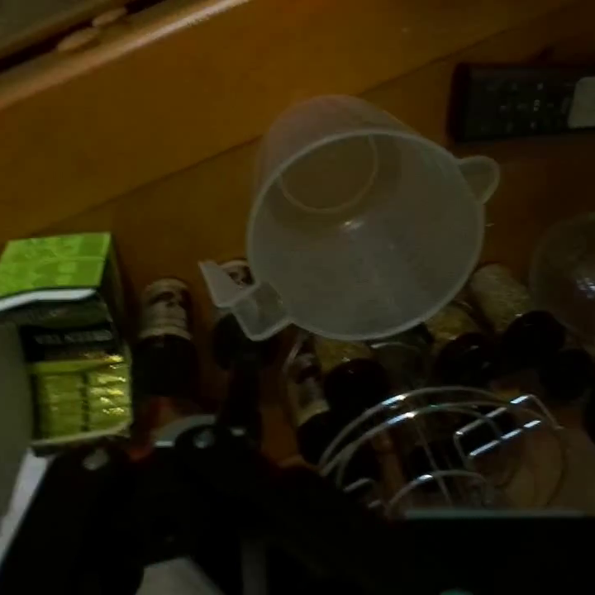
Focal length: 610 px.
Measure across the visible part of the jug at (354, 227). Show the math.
True size ≈ 13.4 cm
Edges: (307, 330), (402, 123)
Size in pixels = √((402 − 307)² + (330 − 123)²) = 228 px
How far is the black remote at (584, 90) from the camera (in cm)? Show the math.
True size ≈ 4.3 cm
Edges: (583, 65), (587, 130)
Size in pixels = √((587 − 583)² + (130 − 65)²) = 65 px
Distance from the camera = focal length × true size ÷ size in pixels = 610 × 4.3 ÷ 65 = 40.4 cm
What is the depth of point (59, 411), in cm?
44.4
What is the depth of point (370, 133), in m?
0.296
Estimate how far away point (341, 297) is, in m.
0.396
